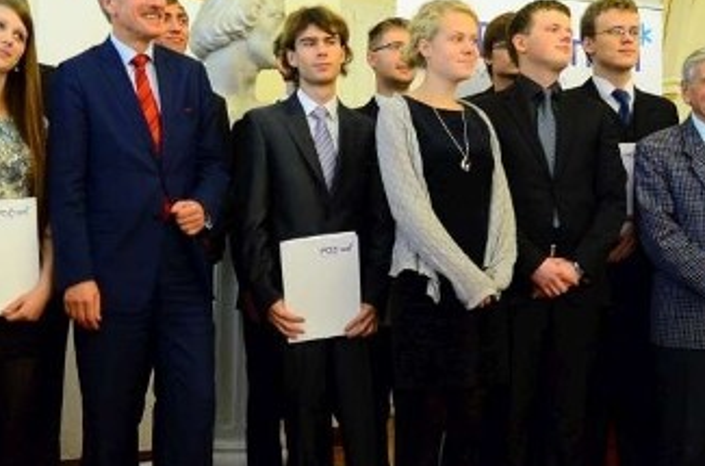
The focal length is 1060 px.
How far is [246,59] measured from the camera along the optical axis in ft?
10.8

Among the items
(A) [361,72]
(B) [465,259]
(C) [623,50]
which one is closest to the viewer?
(B) [465,259]

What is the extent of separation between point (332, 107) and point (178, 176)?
499 mm

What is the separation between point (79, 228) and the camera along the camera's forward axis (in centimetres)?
238

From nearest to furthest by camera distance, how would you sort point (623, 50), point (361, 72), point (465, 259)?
1. point (465, 259)
2. point (623, 50)
3. point (361, 72)

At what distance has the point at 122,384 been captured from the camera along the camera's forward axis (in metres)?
2.45

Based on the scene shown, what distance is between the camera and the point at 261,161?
2.69 metres

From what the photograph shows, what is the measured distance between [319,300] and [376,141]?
419mm

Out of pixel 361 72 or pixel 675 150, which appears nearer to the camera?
pixel 675 150

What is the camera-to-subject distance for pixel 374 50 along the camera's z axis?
3542mm

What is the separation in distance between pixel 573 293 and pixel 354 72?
446 centimetres

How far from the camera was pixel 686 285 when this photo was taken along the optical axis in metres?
2.75

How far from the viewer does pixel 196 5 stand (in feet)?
16.0

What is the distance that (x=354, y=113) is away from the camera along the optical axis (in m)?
2.82

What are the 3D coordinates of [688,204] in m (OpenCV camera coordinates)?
(0.87, -0.07, 2.79)

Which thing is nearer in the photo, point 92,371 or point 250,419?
point 92,371

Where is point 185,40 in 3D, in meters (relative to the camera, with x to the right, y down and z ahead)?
(-0.54, -0.62, 3.39)

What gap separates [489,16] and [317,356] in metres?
2.55

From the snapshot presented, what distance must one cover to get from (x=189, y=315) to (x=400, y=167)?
0.61 m

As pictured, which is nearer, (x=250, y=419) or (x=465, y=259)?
(x=465, y=259)

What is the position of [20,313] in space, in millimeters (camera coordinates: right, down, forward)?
(-740, 179, 2331)

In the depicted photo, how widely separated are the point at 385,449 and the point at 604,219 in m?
0.83

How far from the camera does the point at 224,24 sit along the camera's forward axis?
10.6 feet
